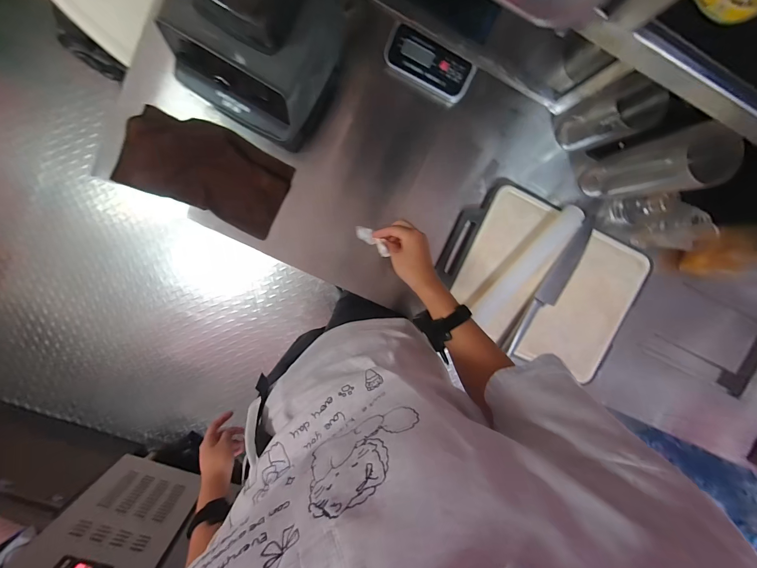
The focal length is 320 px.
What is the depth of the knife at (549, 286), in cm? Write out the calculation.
Opposite edges: (592, 221), (508, 354)
Real size parallel to the image plane ~ 31.4 cm
Size in pixels = sqrt((592 - 508)**2 + (354 - 221)**2) = 157 px
Depth = focal length * real size / size in pixels = 320 * 31.4 / 157 = 64.0 cm
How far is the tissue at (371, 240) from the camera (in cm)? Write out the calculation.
Opposite edges: (356, 226), (389, 253)
Real size parallel to the image plane ~ 7.6 cm
Size in pixels = sqrt((389 - 356)**2 + (253 - 226)**2) = 43 px
Depth = focal length * real size / size in pixels = 320 * 7.6 / 43 = 56.6 cm
